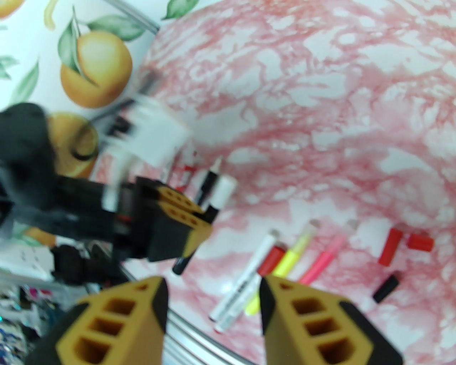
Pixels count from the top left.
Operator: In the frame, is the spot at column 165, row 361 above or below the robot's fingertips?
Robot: Below
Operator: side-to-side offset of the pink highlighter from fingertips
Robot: 4.4 in to the right
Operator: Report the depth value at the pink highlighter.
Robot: Approx. 8.3 in
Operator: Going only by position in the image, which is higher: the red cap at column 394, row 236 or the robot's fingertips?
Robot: The red cap at column 394, row 236
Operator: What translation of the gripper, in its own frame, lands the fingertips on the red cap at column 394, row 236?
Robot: 6.8 in to the right, 2.0 in down and 2.6 in forward
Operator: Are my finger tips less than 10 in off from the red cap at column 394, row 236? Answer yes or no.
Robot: Yes
